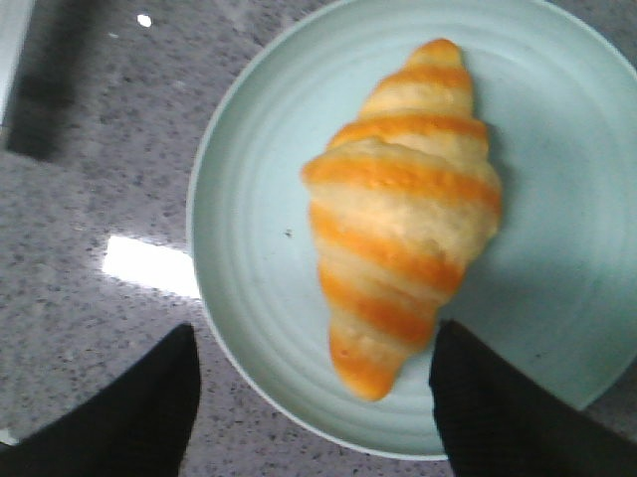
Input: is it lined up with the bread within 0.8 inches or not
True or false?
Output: false
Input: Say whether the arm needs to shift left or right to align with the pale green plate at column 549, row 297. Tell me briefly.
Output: Right, that's it.
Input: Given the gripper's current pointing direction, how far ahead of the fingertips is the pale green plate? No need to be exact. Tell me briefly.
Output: That'd be 4 inches.
